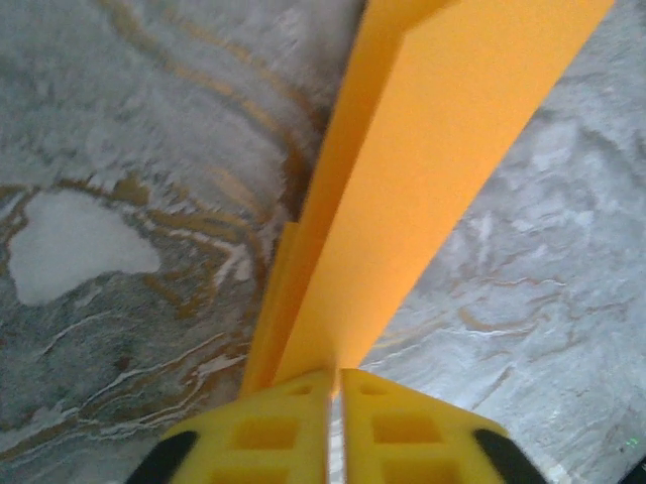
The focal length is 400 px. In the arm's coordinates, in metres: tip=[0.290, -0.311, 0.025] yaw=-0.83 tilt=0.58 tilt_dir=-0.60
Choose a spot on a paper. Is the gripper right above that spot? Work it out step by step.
Paper: at (424, 171)
Where the gripper would land: (313, 370)
Gap right in the image ≈ 0.020 m
Gap up in the image ≈ 0.050 m
Image right, in the arm's axes = (cos(yaw), sin(yaw)) = (cos(-0.83), sin(-0.83)) = (0.675, -0.738)
Image up, in the arm's axes = (-sin(yaw), cos(yaw)) = (0.738, 0.675)
Move = gap right × image right + gap up × image up = 0.020 × (0.675, -0.738) + 0.050 × (0.738, 0.675) = (0.050, 0.019) m
Goal = tip + move = (0.290, -0.311) + (0.050, 0.019) = (0.340, -0.292) m
Distance to move = √(0.050² + 0.019²) = 0.053 m
Lined up (within 0.02 m)? 0.053 ≥ 0.02, so no
